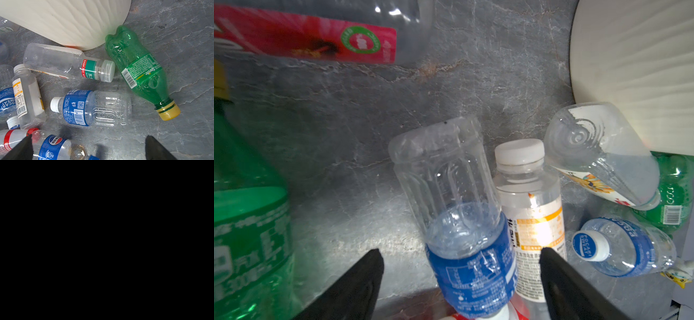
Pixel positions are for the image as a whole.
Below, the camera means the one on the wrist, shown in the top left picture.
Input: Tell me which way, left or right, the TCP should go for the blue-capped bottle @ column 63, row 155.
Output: left
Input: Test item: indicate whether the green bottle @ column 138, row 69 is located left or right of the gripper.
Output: right
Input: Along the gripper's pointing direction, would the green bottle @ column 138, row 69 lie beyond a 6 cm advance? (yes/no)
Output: yes
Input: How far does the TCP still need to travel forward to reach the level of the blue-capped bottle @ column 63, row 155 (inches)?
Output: 3.5 in
